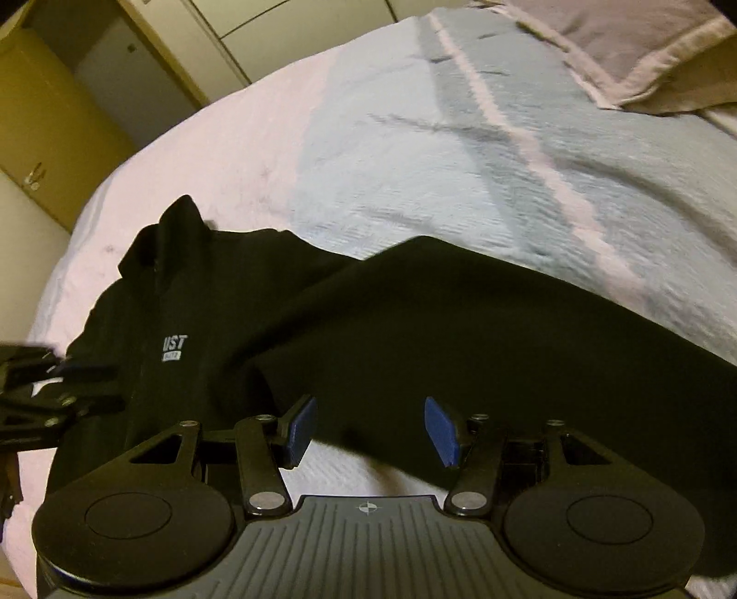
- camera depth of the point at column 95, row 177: 1.62 meters
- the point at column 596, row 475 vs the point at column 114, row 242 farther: The point at column 114, row 242
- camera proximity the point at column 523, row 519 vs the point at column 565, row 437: The point at column 523, row 519
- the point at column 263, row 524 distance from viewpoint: 0.05 meters
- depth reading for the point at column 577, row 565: 0.04 meters
